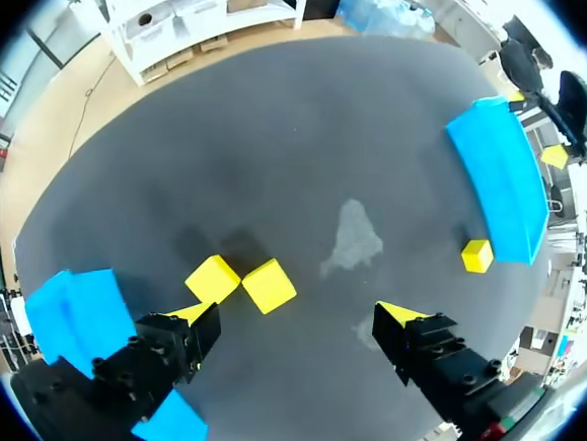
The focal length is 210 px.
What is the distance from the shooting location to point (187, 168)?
6.98 inches

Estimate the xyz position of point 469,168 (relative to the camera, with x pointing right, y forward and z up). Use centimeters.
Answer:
(24.3, 21.4, 7.4)

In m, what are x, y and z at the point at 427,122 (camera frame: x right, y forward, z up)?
(0.177, 0.221, 0.132)

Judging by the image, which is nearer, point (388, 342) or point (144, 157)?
point (388, 342)

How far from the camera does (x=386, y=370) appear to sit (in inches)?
7.07

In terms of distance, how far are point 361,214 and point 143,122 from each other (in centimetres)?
25.3

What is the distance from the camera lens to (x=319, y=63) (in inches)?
8.23

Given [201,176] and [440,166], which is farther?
[440,166]

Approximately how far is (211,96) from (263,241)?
0.533 ft

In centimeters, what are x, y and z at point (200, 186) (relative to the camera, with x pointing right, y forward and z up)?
(-8.4, 17.7, 3.1)

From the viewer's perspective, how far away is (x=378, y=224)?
0.195 metres

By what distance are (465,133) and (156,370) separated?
0.345 meters

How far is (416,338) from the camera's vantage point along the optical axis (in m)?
0.060

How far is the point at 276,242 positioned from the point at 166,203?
4.25 inches

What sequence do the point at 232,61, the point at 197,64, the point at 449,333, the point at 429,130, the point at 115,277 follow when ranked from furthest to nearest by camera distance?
the point at 197,64 → the point at 429,130 → the point at 232,61 → the point at 115,277 → the point at 449,333

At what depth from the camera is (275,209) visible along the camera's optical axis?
0.184 meters

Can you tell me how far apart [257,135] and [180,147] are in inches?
2.99

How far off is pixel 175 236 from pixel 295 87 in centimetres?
19.3

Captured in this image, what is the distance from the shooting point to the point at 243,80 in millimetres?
194

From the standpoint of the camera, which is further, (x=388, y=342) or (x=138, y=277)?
(x=138, y=277)

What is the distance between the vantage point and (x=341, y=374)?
0.174 meters

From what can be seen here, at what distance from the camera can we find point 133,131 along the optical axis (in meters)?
0.173

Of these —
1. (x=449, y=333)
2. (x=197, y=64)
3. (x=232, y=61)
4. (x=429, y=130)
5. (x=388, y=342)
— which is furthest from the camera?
(x=197, y=64)
